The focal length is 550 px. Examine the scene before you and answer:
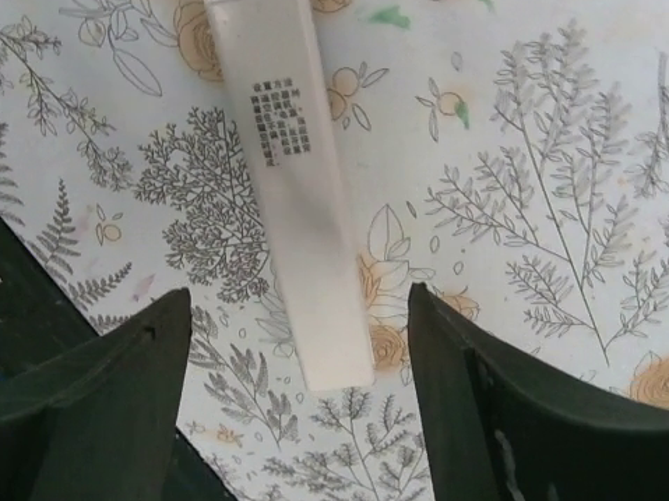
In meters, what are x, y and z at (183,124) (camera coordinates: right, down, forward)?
(-0.054, -0.045, 0.193)

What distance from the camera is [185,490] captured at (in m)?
0.314

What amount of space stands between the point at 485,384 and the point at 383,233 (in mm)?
132

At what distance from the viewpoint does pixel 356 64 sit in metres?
0.182

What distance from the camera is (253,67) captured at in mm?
156

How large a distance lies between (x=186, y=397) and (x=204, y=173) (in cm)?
12.3

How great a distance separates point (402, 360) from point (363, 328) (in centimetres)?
5.4

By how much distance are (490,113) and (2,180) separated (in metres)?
0.185

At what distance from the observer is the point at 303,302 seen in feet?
0.664

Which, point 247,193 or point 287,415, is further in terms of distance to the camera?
point 287,415

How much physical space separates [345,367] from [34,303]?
143mm

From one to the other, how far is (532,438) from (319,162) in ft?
0.389

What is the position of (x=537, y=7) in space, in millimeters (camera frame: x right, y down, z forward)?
(64, -76, 172)

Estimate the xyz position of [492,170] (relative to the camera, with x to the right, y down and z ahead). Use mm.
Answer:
(57, -29, 203)

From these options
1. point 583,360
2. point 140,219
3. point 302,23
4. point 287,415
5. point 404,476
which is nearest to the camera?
point 302,23

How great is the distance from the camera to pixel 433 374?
4.80 inches

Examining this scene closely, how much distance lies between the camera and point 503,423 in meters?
0.080

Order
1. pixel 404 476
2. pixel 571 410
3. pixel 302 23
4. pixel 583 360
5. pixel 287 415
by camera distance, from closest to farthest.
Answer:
pixel 571 410, pixel 302 23, pixel 583 360, pixel 287 415, pixel 404 476

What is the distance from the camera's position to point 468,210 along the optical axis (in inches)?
8.34

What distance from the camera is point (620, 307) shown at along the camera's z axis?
0.779ft

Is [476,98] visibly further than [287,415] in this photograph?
No

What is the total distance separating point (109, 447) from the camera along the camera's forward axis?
86 mm
